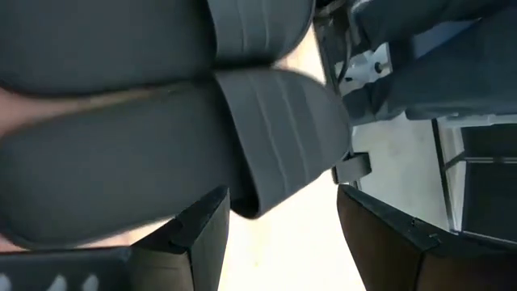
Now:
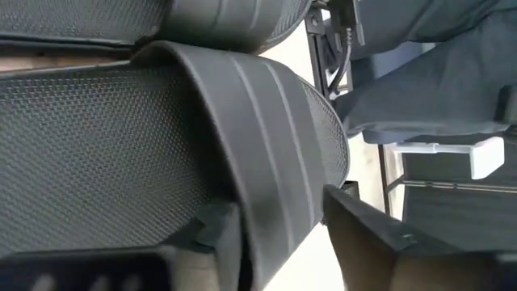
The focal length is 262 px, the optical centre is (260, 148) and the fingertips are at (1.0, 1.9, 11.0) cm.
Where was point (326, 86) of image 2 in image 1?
[336, 79]
